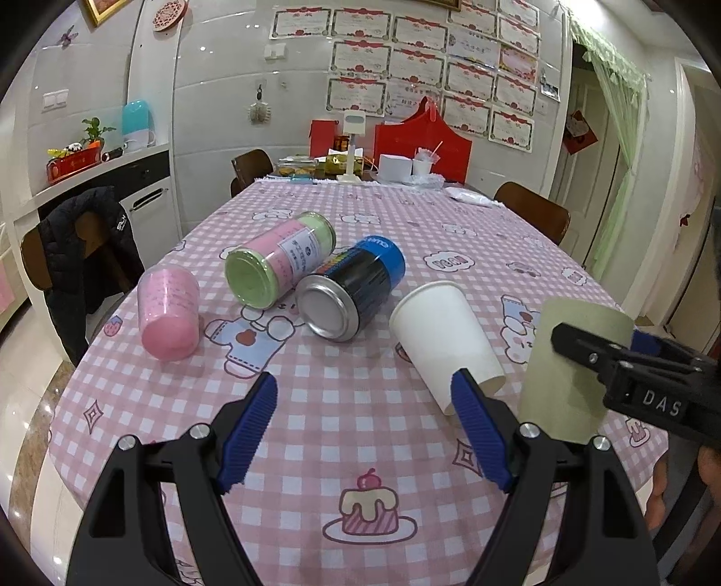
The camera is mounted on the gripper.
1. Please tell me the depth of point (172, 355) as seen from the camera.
0.199 metres from the camera.
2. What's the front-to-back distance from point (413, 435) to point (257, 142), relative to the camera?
About 0.951 metres further away.
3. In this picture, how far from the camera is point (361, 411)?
It's roughly 0.196 metres from the lens.
